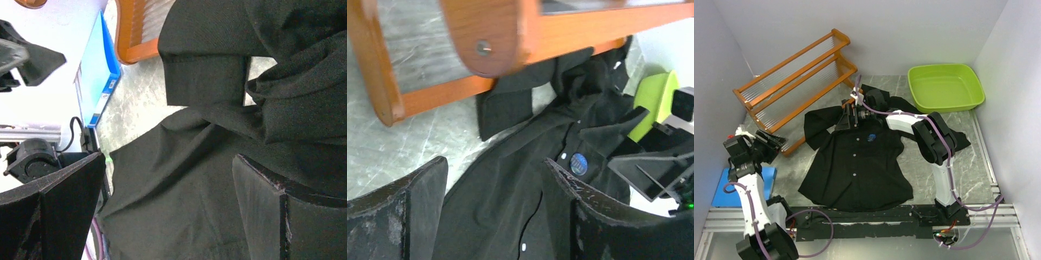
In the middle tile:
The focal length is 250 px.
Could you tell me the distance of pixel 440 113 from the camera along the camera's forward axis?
0.260m

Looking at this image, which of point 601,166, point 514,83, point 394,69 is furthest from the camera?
point 601,166

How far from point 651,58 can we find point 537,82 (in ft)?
1.856

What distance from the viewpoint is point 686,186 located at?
388 millimetres

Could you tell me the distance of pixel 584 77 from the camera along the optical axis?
409 millimetres

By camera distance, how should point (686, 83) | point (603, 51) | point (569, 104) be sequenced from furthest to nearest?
point (686, 83)
point (603, 51)
point (569, 104)

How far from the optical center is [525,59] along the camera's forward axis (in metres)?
0.091

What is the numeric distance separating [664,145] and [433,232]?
345 mm

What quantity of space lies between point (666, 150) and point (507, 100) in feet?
0.685

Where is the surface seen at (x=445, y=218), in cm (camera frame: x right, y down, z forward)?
(-8.6, 10.3, 28.0)

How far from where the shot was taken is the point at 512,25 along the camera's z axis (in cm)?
8.4

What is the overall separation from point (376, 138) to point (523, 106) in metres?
0.197

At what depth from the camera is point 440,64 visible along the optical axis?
25.2 cm

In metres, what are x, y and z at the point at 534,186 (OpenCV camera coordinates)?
(0.021, 0.090, 0.398)

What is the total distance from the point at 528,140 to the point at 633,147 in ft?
0.565

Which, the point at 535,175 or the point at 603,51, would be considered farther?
the point at 603,51

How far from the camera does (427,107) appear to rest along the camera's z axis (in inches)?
8.65

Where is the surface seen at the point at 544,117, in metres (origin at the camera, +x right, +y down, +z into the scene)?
(0.034, -0.017, 0.361)

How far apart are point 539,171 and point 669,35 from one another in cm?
52.8

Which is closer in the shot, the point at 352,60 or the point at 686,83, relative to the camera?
the point at 352,60

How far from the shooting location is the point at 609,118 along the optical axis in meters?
0.579

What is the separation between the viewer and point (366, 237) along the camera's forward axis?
59 millimetres

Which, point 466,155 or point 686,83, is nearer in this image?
point 466,155
